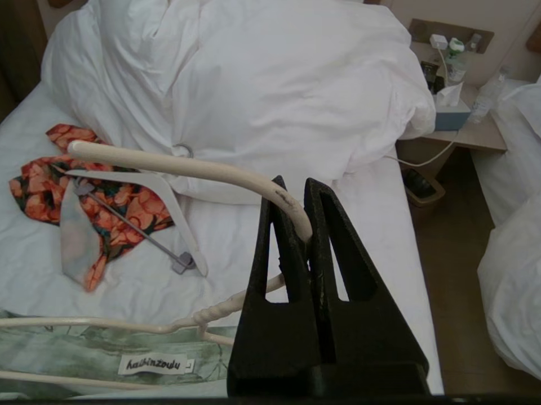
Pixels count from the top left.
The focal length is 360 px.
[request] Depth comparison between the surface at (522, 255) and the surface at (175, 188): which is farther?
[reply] The surface at (522, 255).
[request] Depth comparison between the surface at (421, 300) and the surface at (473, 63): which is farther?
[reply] The surface at (473, 63).
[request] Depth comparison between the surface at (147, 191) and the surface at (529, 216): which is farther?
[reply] The surface at (529, 216).
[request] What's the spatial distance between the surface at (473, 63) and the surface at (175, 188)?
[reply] About 141.0 cm.
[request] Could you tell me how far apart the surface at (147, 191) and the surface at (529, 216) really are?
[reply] About 108.3 cm.
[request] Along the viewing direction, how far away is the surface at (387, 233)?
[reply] About 93.6 cm.
